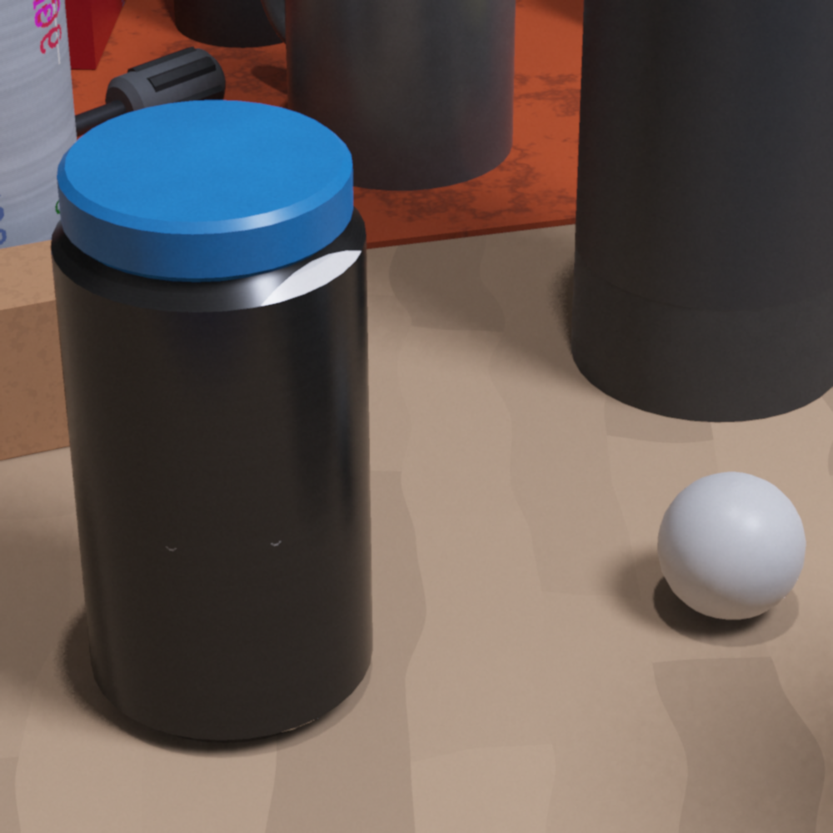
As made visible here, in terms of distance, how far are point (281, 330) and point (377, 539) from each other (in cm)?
15.3

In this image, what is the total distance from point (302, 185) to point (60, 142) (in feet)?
0.723

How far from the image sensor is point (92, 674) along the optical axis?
2.017 ft

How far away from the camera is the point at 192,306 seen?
518 mm

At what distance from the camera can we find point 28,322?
0.681 metres

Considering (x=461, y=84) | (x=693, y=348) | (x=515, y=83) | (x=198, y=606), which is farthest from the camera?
(x=515, y=83)

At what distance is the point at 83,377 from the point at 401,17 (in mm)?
310

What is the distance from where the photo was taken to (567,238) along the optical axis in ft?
2.701

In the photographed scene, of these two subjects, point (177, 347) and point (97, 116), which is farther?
point (97, 116)

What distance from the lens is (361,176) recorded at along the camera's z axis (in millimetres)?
849

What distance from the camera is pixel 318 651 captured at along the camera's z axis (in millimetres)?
579

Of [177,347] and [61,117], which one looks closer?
[177,347]

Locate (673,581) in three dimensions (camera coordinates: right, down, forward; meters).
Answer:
(0.069, 0.044, 0.623)

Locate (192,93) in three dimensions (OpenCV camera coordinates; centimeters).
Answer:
(-8.5, -12.3, 88.6)

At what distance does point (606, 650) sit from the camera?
62.3 centimetres

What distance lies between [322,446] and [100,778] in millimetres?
105

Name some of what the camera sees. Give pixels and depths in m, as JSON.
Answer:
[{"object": "jar", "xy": [217, 415], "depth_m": 0.532}]

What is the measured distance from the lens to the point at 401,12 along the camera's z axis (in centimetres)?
81.3
